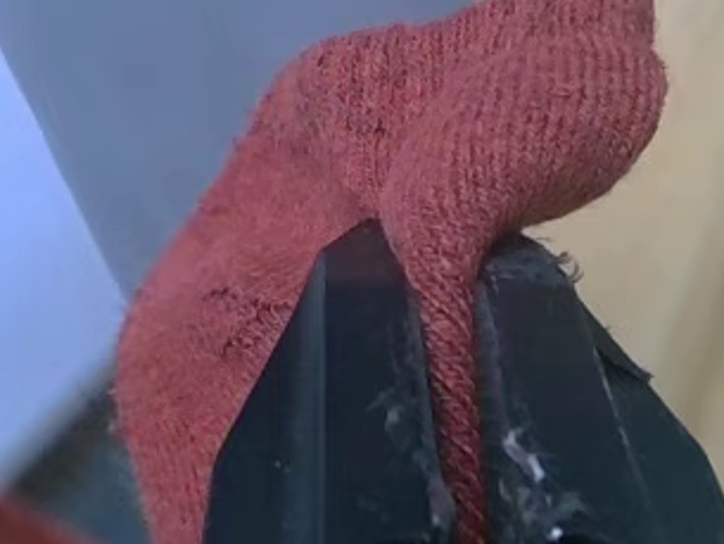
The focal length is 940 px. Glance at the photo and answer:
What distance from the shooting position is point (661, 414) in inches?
2.78

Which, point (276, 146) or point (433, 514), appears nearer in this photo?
point (433, 514)

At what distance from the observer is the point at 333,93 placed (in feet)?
0.368

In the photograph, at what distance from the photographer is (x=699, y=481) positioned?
0.220 ft

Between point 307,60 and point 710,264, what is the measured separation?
0.264 metres

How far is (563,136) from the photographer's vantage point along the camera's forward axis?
0.083 metres

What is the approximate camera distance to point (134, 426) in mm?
120

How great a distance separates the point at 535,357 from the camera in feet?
0.230

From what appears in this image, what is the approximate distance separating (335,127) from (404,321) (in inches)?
1.72

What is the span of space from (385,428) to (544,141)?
0.031 metres

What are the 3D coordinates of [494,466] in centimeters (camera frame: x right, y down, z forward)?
(0.9, 1.3, 6.7)

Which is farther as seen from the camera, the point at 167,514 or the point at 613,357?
the point at 167,514

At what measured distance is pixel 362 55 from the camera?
111mm

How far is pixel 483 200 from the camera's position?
80 millimetres

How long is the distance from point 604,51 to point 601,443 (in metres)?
0.039

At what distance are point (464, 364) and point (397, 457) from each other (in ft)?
0.045

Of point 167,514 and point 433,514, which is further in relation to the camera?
point 167,514

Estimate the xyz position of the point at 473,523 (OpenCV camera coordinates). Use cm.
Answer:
(0.8, 1.9, 7.3)

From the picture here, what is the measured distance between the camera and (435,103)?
0.319ft

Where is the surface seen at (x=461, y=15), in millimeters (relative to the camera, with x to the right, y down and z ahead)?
(11, -29, 102)
